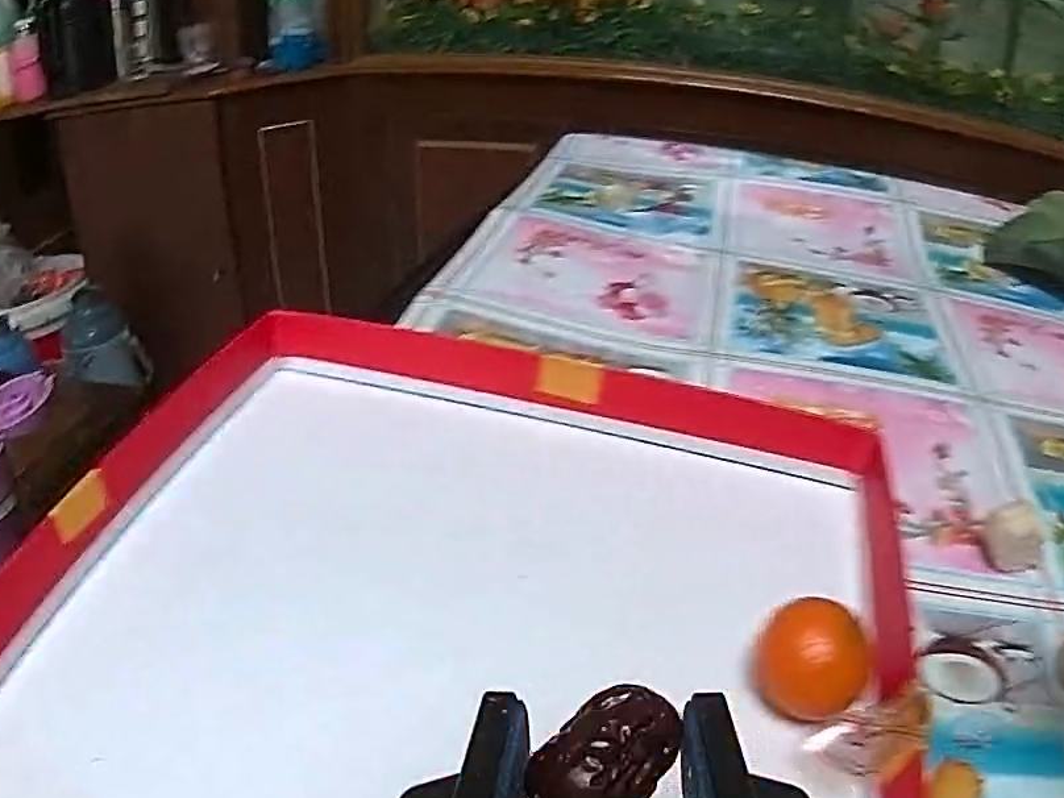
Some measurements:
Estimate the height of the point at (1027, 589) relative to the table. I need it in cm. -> It's 0.0 centimeters up.
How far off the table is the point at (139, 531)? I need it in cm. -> Its height is 1.6 centimeters.
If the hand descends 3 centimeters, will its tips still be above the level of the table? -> Yep.
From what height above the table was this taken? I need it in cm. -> The camera is at 19.4 centimeters.
